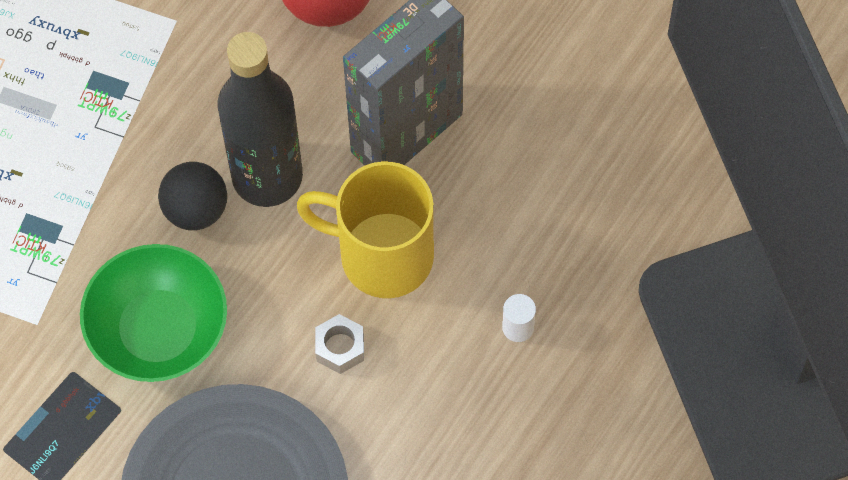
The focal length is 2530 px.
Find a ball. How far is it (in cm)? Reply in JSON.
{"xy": [192, 196], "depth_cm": 205.5}
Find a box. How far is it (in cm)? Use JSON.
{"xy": [405, 82], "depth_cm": 198.3}
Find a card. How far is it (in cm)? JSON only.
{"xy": [62, 429], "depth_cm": 203.6}
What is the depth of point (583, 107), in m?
2.142
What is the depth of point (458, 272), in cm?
208.6
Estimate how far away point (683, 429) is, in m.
2.033
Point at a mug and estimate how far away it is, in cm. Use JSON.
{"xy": [380, 220], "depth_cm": 210.0}
